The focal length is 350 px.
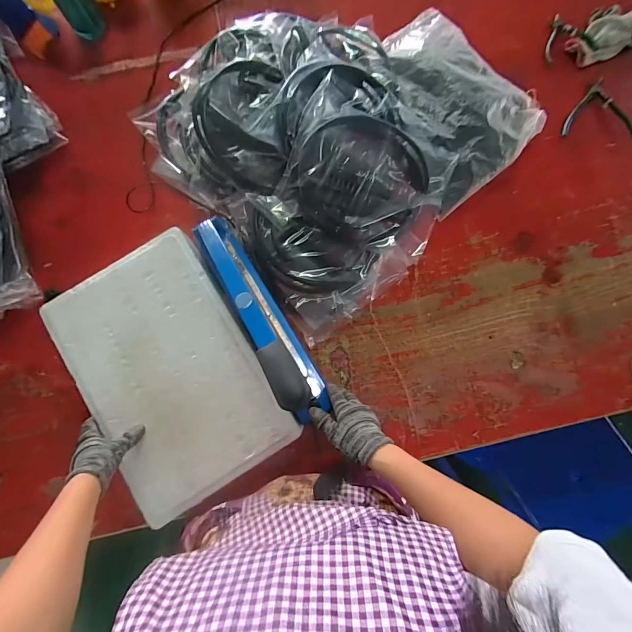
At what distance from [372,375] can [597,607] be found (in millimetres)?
410

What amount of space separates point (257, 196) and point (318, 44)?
1.024 ft

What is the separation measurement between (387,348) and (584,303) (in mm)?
374

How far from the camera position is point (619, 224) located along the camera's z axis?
0.666m

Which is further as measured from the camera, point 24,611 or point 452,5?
point 452,5

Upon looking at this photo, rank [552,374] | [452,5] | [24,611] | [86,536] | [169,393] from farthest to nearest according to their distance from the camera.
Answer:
[452,5] → [552,374] → [169,393] → [86,536] → [24,611]

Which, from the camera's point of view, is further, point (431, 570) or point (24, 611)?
point (24, 611)

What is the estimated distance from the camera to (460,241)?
26.54 inches

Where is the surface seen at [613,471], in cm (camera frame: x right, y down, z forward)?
(67.9, 35.5, 80.1)

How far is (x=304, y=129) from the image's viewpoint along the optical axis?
608 mm

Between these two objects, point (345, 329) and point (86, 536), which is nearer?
point (86, 536)

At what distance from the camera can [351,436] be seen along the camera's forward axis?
0.474 meters

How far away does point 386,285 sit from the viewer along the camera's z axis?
2.153 ft

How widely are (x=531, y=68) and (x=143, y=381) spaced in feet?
3.189

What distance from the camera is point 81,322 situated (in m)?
0.580

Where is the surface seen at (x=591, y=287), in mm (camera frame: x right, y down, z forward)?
(511, -53, 652)

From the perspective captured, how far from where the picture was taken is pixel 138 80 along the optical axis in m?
0.720

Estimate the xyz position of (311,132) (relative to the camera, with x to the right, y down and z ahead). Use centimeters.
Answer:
(-0.8, -32.1, 60.4)

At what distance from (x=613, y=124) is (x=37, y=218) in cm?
115.2

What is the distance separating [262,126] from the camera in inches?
23.98

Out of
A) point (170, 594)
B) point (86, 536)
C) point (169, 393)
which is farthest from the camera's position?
point (169, 393)

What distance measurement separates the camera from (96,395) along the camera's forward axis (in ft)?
1.851

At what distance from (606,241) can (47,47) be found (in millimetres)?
1185
